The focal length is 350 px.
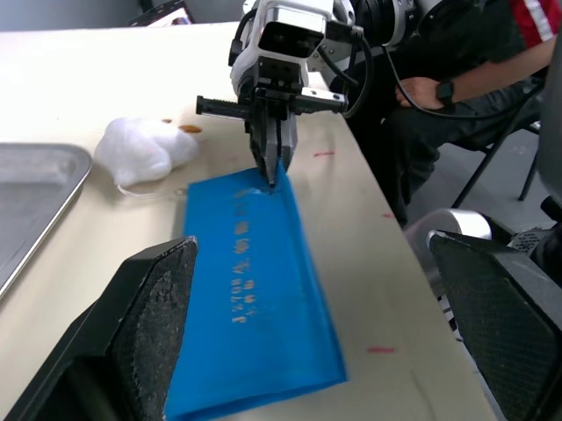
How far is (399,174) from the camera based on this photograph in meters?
0.958

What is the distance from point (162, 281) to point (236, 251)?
0.151 m

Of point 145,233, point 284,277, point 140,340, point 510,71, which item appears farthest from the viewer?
point 510,71

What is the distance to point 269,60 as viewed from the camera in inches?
9.78

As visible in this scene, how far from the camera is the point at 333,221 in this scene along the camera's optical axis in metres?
0.268

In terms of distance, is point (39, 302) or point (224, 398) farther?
point (39, 302)

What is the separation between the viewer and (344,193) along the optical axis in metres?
0.293

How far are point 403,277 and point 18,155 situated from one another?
0.332 metres

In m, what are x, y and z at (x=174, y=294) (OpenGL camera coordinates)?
(-0.025, -0.020, -0.082)

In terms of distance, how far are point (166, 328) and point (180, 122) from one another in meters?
0.342

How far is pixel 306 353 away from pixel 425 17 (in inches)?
12.22

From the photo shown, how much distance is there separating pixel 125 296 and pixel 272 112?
0.220 meters

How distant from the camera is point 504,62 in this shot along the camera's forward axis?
796mm

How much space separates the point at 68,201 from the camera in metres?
0.272

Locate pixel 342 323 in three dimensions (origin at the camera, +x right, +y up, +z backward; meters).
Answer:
(0.036, -0.068, -0.206)

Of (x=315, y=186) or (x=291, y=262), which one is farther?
(x=315, y=186)

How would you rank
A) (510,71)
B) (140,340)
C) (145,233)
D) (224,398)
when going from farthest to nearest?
(510,71), (145,233), (224,398), (140,340)

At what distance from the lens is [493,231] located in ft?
1.352

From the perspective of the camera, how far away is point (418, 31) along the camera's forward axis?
0.331 meters

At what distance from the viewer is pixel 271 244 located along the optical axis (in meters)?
0.225

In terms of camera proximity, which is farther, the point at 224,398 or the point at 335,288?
the point at 335,288

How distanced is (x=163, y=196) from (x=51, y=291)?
106 millimetres

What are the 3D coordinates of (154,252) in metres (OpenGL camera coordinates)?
(-0.030, -0.010, -0.080)
